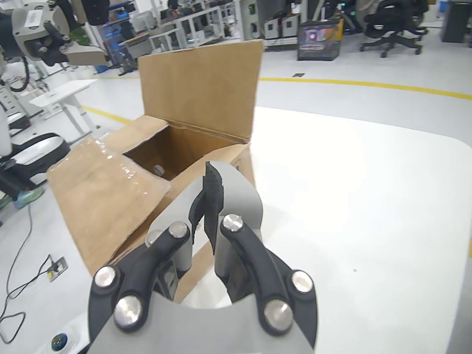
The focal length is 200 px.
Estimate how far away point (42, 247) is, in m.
1.312
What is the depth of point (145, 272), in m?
0.068
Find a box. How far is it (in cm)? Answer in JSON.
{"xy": [199, 94], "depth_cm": 30.3}
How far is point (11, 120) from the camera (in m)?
3.140
